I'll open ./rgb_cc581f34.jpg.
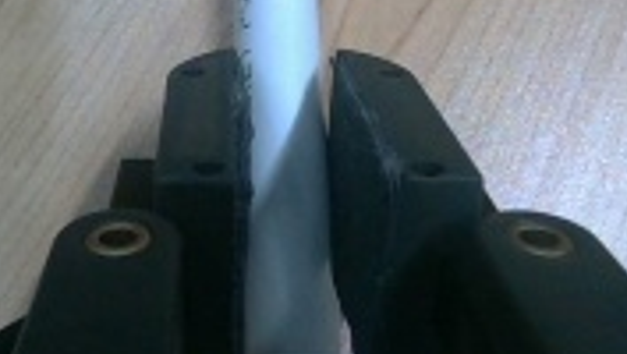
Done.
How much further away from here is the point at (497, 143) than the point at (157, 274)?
0.053m

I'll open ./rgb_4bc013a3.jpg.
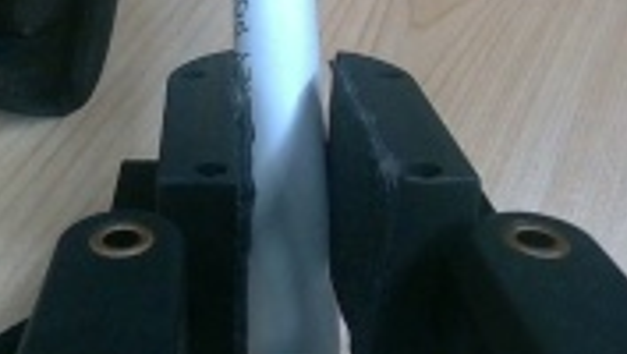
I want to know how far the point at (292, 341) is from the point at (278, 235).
0.013m

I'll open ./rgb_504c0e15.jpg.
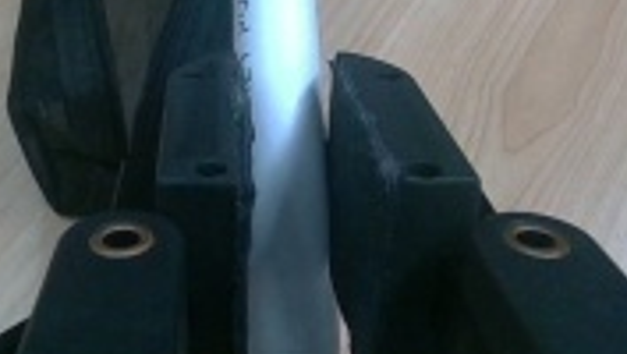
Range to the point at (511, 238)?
0.078m

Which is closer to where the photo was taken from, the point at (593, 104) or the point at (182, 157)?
the point at (182, 157)

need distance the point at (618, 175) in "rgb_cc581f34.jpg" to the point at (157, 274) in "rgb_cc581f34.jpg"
0.081m

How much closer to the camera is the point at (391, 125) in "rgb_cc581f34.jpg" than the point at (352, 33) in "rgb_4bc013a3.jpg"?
0.129m

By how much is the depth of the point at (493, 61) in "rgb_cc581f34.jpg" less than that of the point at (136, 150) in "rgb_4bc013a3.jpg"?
0.055m

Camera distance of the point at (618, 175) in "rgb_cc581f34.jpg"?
0.122m

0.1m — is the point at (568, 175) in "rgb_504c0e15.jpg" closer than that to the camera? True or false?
false

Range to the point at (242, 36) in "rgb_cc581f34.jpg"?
0.100m

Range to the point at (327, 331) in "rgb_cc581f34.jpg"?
0.090m

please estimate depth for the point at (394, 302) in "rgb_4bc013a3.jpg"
0.083m

